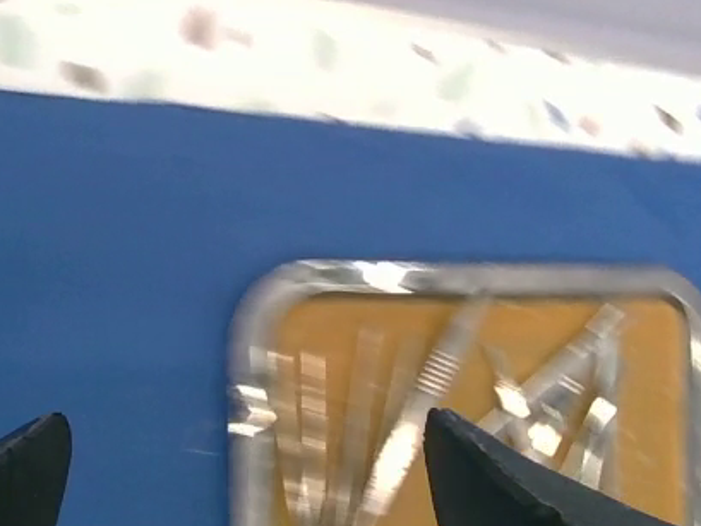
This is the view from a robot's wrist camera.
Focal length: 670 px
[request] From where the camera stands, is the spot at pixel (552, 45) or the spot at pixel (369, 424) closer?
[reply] It's the spot at pixel (369, 424).
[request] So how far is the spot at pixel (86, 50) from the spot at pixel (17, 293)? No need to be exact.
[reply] About 11 cm, straight-line.
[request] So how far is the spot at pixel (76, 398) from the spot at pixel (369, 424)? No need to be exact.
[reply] It's about 13 cm.
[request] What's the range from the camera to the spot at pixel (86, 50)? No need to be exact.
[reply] It's 28 cm away.
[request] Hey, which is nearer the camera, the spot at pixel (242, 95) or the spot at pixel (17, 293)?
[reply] The spot at pixel (17, 293), I think.
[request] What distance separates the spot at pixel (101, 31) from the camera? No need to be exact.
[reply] 28 cm, roughly.
